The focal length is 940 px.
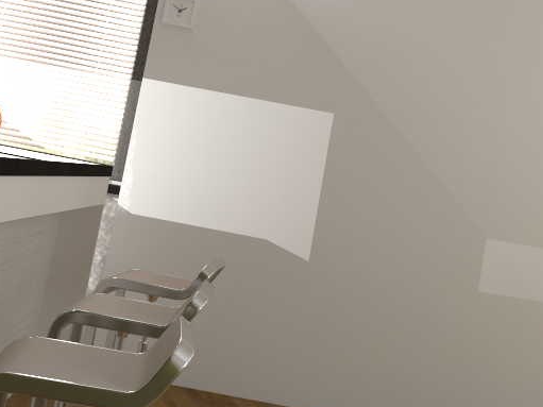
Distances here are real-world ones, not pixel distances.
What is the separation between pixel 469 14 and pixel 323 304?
6.03 feet

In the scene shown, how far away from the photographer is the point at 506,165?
5.32m

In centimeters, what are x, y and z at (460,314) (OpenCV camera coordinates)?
(106, 62, 533)

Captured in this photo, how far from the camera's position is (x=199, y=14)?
17.3ft

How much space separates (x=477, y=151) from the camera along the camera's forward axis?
5310mm

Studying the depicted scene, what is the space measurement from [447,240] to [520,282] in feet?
1.53

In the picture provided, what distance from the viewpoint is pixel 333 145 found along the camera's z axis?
5.30 metres

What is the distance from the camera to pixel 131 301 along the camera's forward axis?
3125 mm

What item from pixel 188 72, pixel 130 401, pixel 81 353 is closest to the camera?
pixel 130 401

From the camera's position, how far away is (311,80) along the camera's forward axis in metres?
5.29

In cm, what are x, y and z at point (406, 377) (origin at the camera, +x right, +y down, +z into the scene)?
(75, 97, 534)

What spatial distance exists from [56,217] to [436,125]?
214 centimetres

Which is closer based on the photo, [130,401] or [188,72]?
[130,401]

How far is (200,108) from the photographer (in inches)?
208

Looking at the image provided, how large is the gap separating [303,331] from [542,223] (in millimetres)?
1476

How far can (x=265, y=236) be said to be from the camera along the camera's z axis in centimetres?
531

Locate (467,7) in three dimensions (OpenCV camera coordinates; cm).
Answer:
(111, -111, 529)

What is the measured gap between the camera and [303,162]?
5.30 metres

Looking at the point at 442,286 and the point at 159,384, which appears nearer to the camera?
the point at 159,384

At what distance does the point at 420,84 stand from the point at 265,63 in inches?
34.9

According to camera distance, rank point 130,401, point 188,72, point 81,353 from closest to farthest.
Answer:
point 130,401, point 81,353, point 188,72

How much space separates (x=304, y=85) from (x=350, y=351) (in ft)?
4.94

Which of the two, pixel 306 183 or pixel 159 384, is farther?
pixel 306 183
